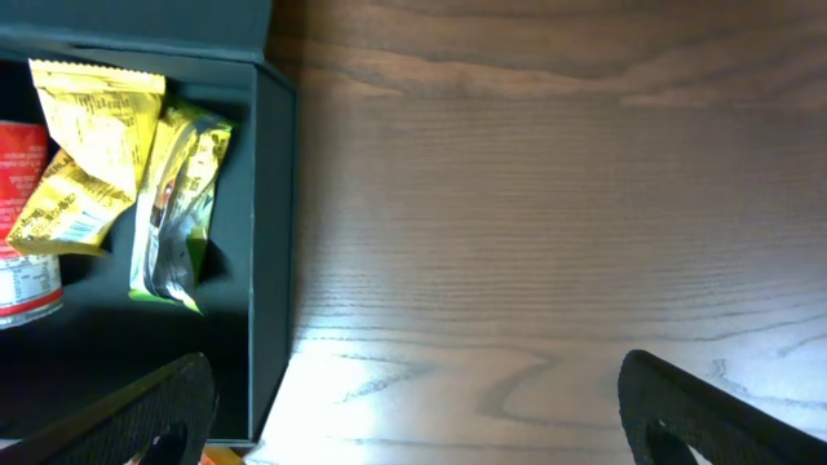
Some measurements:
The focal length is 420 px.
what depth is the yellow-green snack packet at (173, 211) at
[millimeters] About 224 mm.
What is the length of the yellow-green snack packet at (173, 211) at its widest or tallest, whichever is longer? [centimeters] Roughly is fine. About 11 cm.
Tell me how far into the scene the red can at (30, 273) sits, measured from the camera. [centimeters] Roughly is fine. About 21 cm.
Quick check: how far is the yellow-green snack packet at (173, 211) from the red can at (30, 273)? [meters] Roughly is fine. About 0.07 m.
